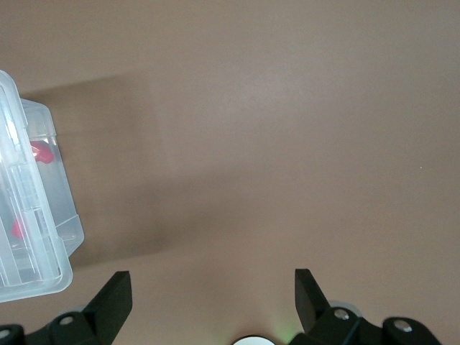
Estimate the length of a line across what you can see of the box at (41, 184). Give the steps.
Actual span ≈ 38.5 cm
Edge pixels: (41, 104), (41, 294)
Apparent span = 294 − 104 = 190 px
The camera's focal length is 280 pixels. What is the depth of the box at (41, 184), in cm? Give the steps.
Depth = focal length × actual span / apparent span = 280 × 38.5 / 190 = 56.7 cm
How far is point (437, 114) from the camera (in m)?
0.618
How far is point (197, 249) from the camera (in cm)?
66.9
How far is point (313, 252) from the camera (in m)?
0.670
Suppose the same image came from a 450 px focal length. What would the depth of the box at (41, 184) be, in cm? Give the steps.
Depth = focal length × actual span / apparent span = 450 × 38.5 / 190 = 91.2 cm
